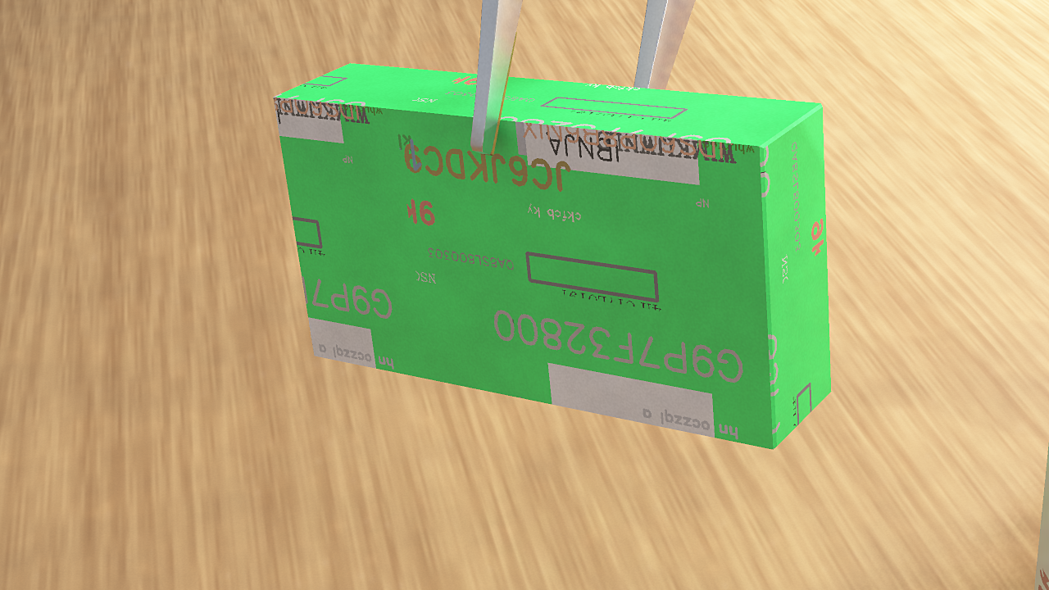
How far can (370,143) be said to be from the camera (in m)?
0.53

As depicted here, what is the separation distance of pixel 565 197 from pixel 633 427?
326 mm

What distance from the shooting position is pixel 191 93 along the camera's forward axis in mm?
1206

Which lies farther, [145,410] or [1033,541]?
[145,410]

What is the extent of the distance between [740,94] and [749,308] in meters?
0.68

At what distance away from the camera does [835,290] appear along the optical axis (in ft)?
2.97

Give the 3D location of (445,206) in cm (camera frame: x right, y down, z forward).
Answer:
(-2.4, -2.7, 52.1)

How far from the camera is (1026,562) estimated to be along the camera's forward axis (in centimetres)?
70.1

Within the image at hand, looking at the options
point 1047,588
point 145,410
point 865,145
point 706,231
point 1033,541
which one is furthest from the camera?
point 865,145

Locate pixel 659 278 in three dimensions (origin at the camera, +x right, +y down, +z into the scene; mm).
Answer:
(38, -5, 487)

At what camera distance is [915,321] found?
871 mm

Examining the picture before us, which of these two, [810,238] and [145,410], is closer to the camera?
[810,238]

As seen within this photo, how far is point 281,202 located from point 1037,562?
60.7 centimetres

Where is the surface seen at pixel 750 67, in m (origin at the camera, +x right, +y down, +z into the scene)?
(0.155, -0.156, 1.178)

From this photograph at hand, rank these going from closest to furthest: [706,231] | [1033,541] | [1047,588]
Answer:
[706,231] < [1047,588] < [1033,541]

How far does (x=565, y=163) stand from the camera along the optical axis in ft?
1.61

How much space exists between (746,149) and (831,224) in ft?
1.73

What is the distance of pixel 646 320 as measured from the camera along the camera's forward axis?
0.49m

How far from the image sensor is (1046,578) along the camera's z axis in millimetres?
525

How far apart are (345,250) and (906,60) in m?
0.71

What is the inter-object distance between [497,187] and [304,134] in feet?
0.24

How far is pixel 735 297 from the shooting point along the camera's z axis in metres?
0.47

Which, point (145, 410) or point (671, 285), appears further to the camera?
point (145, 410)
